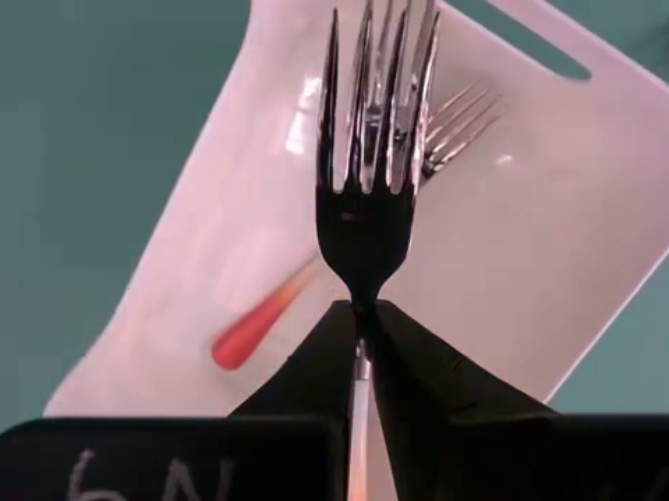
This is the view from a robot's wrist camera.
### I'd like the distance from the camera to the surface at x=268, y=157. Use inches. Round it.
~8 in.

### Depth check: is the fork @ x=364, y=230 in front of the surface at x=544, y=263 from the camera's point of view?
Yes.

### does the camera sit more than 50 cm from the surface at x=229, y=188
No.

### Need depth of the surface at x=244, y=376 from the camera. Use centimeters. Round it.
~23 cm.

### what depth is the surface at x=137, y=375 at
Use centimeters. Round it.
~23 cm.

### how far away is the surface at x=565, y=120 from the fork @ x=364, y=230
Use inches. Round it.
~6 in.

